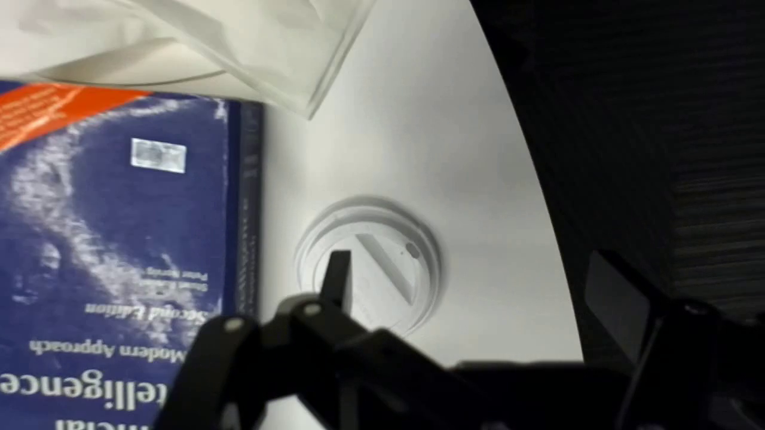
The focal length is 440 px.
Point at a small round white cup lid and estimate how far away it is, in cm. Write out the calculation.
Location: (388, 268)
Edges: (311, 225), (436, 299)
Apparent span = sqrt((436 - 311)**2 + (299 - 225)**2) = 145 px
Physical span ~ 8.9 cm
Depth = focal length * physical span / apparent span = 440 * 8.9 / 145 = 27.0 cm
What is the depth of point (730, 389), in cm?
11.3
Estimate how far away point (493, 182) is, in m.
0.262
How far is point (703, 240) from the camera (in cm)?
102.7
